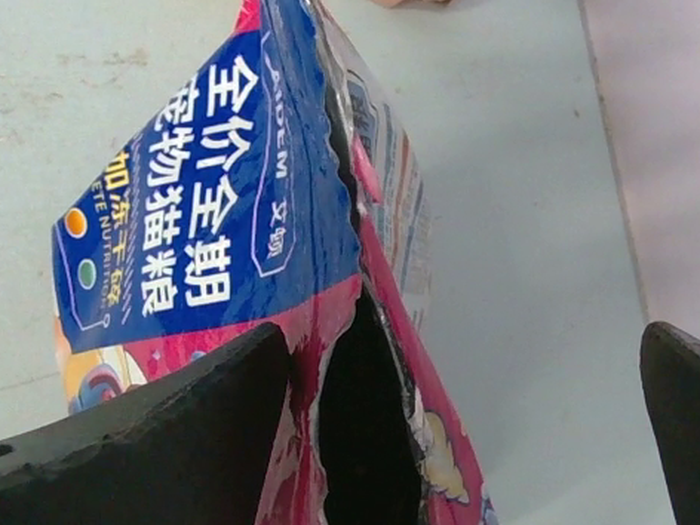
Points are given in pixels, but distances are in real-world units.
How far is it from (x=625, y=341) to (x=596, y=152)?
195 mm

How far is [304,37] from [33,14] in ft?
1.006

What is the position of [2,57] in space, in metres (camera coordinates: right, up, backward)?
(-0.185, 0.112, -0.382)

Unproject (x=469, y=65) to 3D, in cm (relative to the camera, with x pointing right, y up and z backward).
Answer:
(10.4, 17.0, -54.3)

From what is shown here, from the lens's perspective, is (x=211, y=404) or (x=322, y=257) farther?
(x=322, y=257)

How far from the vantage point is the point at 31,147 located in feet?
1.257

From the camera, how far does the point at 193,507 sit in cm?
10.6

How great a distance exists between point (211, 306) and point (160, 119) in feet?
0.248

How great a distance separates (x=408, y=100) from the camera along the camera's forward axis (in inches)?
19.98

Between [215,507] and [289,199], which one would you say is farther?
[289,199]

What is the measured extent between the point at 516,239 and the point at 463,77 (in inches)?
5.79

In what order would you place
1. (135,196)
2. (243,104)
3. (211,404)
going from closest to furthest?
(211,404) → (243,104) → (135,196)

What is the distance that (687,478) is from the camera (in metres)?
0.108

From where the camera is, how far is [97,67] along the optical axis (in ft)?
1.322

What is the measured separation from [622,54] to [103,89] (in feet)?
1.586

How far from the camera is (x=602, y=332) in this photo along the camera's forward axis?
0.591 m

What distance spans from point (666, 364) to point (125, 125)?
0.361 metres

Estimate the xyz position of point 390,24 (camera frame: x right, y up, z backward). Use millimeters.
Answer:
(34, 189, -508)

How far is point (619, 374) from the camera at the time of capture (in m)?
0.596

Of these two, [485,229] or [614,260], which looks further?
[614,260]

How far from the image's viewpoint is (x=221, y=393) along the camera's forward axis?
11.6cm

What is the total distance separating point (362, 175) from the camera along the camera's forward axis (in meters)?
0.145

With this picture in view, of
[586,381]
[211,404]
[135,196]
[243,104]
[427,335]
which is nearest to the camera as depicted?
[211,404]
